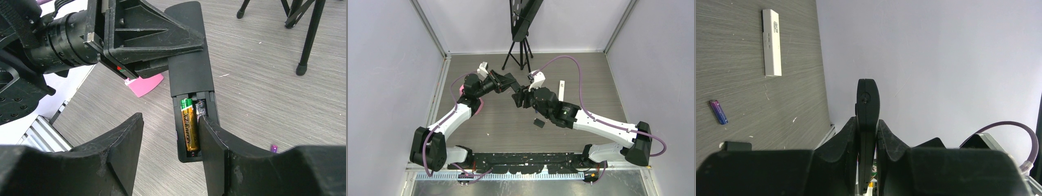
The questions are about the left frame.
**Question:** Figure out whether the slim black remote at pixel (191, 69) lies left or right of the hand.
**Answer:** right

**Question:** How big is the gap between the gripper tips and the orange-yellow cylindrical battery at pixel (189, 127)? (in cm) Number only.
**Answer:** 1.9

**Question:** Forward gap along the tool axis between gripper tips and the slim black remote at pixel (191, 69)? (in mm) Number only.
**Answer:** 35

